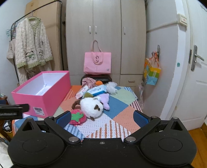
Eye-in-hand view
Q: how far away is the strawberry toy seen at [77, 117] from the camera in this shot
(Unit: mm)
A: The strawberry toy seen at [77, 117] sits about 310 mm away.
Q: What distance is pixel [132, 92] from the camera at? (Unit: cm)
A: I'd estimate 54.7 cm.
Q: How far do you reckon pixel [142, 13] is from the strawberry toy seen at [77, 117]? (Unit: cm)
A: It comes to 140.6 cm.
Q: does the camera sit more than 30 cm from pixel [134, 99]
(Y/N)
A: Y.
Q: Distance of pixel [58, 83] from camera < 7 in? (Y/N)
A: N.
